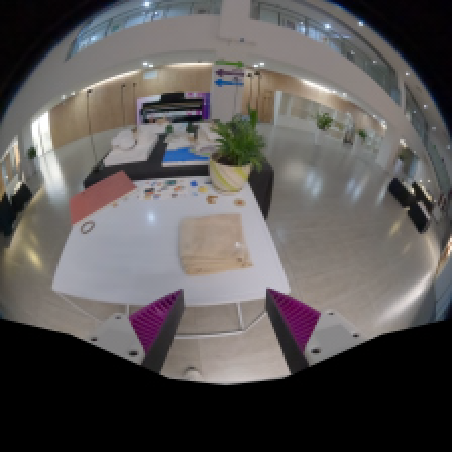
> How should the beige towel at <214, 243> be displaced, using the camera's left/right, up/down and forward/back directions, so that it sits where the green plant at <241, 144> is? [cm] Roughly is fine. Positive means right and down and forward.
[+9, -36, +8]
> Would the beige towel at <214, 243> be narrow enough to fit between fingers spread 8 cm apart? Return a boolean.
False
